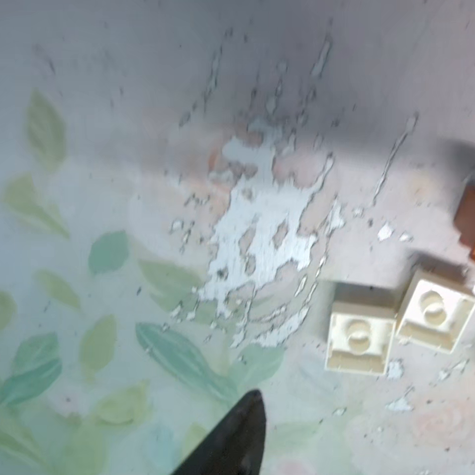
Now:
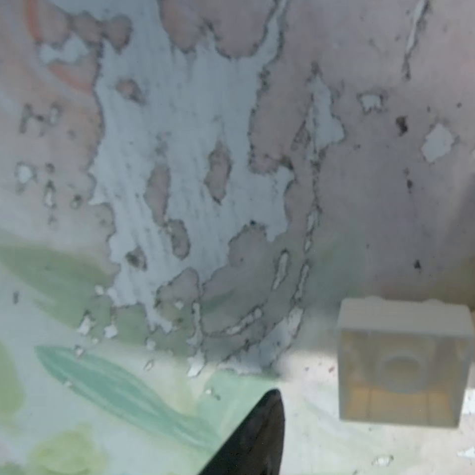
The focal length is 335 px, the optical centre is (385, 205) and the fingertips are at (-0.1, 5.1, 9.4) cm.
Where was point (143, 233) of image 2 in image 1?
[231, 260]
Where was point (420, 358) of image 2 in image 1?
[369, 335]
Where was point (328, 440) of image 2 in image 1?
[308, 396]
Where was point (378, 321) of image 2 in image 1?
[350, 314]
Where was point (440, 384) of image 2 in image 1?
[377, 350]
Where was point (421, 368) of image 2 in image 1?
[369, 341]
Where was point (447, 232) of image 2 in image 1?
[387, 272]
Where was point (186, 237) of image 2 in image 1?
[254, 264]
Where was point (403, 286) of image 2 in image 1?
[363, 298]
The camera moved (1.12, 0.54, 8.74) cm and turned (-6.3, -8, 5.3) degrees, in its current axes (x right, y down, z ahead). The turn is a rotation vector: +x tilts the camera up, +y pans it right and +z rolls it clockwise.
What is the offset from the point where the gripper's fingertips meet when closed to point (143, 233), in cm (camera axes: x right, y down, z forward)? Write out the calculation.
Same point in image 1: (231, 260)
Lens distortion: small
With the camera's turn undone = (231, 260) rotated by (6.3, 8, -5.3) degrees = (290, 232)
Parallax in x = 290 - 143 = 147 px
Pixels from centre = 290 - 385 = -95 px
Depth = (focal length * move right - pixels from centre * move ahead) / parallax = (335 * 1.12 - (-95) * 8.74) / 147 = (375.2 - (-830.3)) / 147 = 1205.5 / 147 = 8.2 cm
Right of the camera = (x - centre x) * depth / focal length = (143 - 385) * 8.2 / 335 = -5.9 cm
Down from the camera = (y - centre y) * depth / focal length = (233 - 205) * 8.2 / 335 = 0.7 cm
From the fingertips = (right, down, depth) - fingertips = (-5.9, 0.7, 8.2) - (-0.1, 5.1, 9.4) = (-5.8, -4.4, -1.2) cm
Is that point where the fingertips would close? no
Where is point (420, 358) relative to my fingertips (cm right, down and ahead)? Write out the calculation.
Same point in image 1: (369, 335)
Lens distortion: small, but non-square pixels can throw off triangulation
Depth ≈ 8.2 cm
Right of the camera ≈ 0.8 cm
Down from the camera ≈ 3.5 cm
From the fingertips = (right, down, depth) - fingertips = (0.8, 3.5, 8.2) - (-0.1, 5.1, 9.4) = (0.9, -1.6, -1.2) cm
Is that point where the fingertips would close? no
